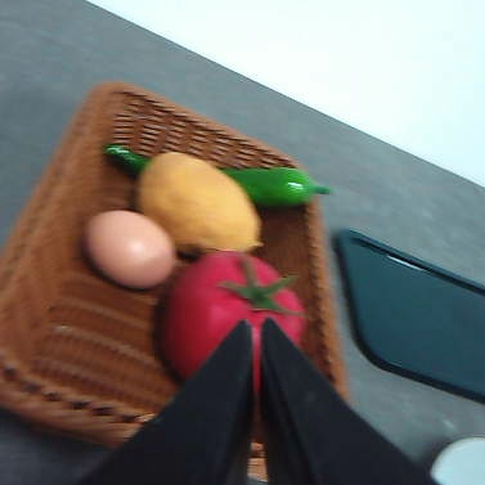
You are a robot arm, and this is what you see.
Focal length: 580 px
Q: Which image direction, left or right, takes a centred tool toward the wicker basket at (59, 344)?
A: Left
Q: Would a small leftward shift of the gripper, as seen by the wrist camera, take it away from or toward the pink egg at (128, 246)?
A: Toward
